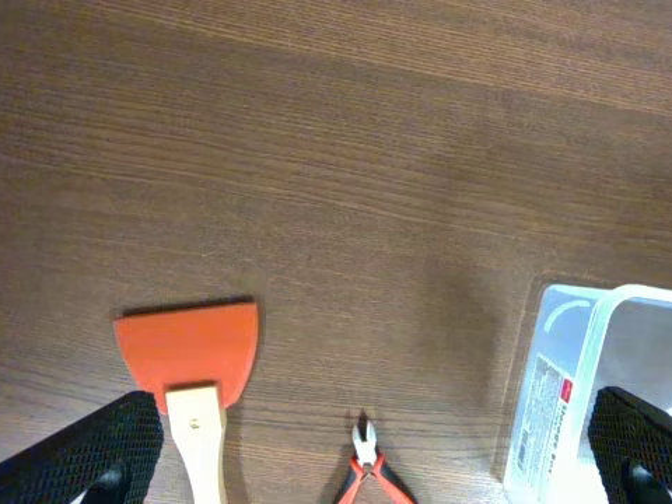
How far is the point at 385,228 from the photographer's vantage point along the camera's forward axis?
325 millimetres

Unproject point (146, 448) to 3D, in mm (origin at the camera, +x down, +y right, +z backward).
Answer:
(39, -38, -94)

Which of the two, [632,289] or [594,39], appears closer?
[632,289]

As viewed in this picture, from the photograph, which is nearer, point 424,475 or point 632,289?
point 632,289

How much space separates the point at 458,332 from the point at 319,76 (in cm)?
20.8

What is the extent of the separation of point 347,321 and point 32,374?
0.741ft

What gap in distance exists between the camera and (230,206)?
1.079ft

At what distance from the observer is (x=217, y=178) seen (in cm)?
32.8

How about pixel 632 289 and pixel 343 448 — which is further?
pixel 343 448

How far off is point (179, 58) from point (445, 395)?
305mm

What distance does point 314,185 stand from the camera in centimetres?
32.5

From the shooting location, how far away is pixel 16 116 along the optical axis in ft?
1.092

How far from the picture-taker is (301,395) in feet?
1.092

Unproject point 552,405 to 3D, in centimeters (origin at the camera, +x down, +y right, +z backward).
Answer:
(9.2, 13.0, -26.0)

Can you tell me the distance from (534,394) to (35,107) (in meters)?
0.396

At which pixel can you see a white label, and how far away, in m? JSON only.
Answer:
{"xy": [546, 408], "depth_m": 0.268}

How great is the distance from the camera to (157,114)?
1.077ft

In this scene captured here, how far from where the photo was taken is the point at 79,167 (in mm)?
332
